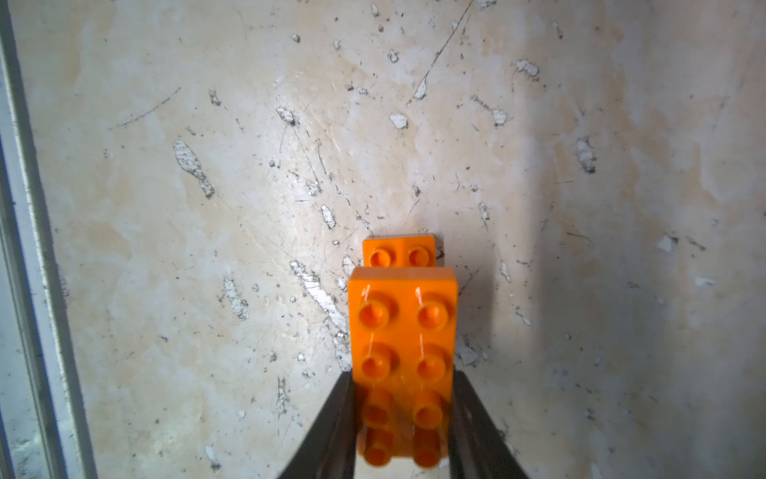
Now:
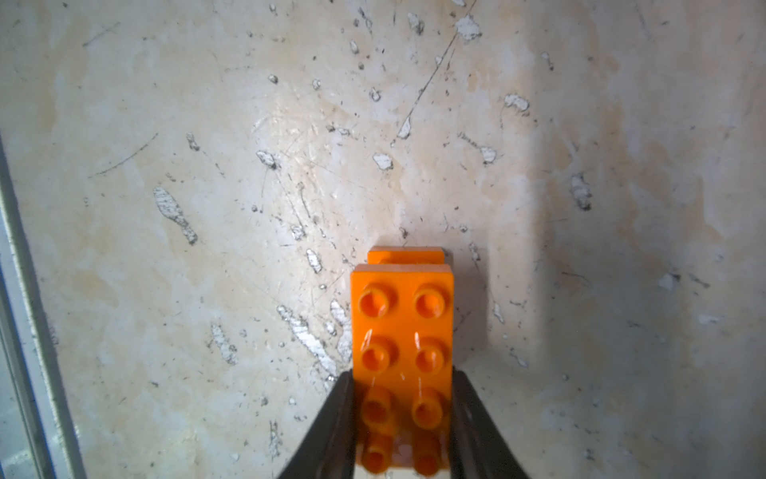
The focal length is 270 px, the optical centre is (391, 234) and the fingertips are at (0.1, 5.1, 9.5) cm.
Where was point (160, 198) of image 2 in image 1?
[179, 152]
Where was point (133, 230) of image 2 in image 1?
[150, 182]
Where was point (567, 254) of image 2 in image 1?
[571, 215]
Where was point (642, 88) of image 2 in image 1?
[644, 57]
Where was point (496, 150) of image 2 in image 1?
[506, 113]
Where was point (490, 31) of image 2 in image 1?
[504, 1]
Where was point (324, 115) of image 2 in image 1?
[344, 74]
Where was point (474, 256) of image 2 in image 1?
[484, 215]
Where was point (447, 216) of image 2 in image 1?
[458, 176]
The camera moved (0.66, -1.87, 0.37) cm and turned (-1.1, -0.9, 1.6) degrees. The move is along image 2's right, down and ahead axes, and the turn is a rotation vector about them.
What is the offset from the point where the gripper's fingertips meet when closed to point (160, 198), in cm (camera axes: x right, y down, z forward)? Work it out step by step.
Match in image 1: (179, 152)
Lens distortion: small
With the camera's turn undone = (179, 152) rotated by (1.1, 0.9, -1.6) degrees = (182, 153)
Shift in y = 153 - 198 = -45 px
Pixels from centre = 153 - 234 = -81 px
Depth = (focal length * move down - pixels from centre * move ahead) / shift = (270 * (-1.87) - (-81) * 0.37) / (-45) = (-504.9 - (-29.97)) / (-45) = -474.93 / (-45) = 10.6 cm
Right of the camera ~ -9.2 cm
Down from the camera ~ -1.3 cm
Offset = (right, down, depth) - fingertips = (-9.2, -1.3, 10.6) - (0.1, 5.1, 9.5) = (-9.3, -6.4, 1.1) cm
Would closing now pinch that exact spot? no
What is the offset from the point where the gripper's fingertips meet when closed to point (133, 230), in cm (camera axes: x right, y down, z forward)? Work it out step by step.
Match in image 1: (150, 182)
Lens distortion: small
With the camera's turn undone = (150, 182) rotated by (1.1, 0.9, -1.6) degrees = (155, 184)
Shift in y = 184 - 230 = -46 px
Pixels from centre = 184 - 234 = -50 px
Depth = (focal length * move down - pixels from centre * move ahead) / shift = (270 * (-1.87) - (-50) * 0.37) / (-46) = (-504.9 - (-18.5)) / (-46) = -486.4 / (-46) = 10.6 cm
Right of the camera = (x - centre x) * depth / focal length = (133 - 391) * 10.6 / 270 = -10.1 cm
Down from the camera = (y - centre y) * depth / focal length = (230 - 234) * 10.6 / 270 = -0.2 cm
Offset = (right, down, depth) - fingertips = (-10.1, -0.2, 10.6) - (0.1, 5.1, 9.5) = (-10.2, -5.3, 1.1) cm
Would closing now pinch that exact spot? no
